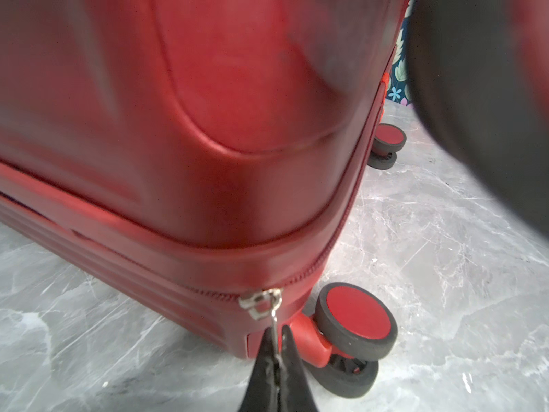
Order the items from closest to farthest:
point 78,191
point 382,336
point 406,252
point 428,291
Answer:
1. point 78,191
2. point 382,336
3. point 428,291
4. point 406,252

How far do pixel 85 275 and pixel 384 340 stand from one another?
264 mm

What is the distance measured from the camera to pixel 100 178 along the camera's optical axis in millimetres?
64

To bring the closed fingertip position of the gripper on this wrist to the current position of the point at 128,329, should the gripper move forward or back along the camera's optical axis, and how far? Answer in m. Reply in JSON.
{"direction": "forward", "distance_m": 0.099}

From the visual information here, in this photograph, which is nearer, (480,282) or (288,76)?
(288,76)

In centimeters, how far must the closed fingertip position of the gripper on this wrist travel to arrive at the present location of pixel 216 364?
11.5

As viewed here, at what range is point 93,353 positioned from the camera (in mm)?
180

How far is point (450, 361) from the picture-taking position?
187 mm

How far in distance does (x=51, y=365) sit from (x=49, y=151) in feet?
0.64

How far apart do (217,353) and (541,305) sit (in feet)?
1.05

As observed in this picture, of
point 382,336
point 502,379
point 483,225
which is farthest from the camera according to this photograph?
point 483,225

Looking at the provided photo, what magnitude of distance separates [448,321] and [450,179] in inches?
9.92

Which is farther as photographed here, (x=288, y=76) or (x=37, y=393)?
(x=37, y=393)

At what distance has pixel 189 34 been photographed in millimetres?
41

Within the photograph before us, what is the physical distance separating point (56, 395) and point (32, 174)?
0.565ft

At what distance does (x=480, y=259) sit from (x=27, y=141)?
377mm

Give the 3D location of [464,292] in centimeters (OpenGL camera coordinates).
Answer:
(19.7, -8.4, -23.2)

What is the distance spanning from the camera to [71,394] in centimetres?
16.2

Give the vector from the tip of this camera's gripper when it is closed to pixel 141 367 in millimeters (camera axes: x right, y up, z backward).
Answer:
(-102, -62, -82)

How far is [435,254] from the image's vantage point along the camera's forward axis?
0.864ft

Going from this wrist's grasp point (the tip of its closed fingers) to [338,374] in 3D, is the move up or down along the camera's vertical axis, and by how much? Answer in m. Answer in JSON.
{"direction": "down", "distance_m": 0.060}

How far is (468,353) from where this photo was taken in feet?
0.63

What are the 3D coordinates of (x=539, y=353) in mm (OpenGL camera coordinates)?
(235, -122, -195)

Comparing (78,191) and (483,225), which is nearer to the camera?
(78,191)

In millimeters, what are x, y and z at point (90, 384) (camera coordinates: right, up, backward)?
(-132, -119, -167)

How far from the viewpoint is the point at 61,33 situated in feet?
0.15

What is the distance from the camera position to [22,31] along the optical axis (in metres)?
0.05
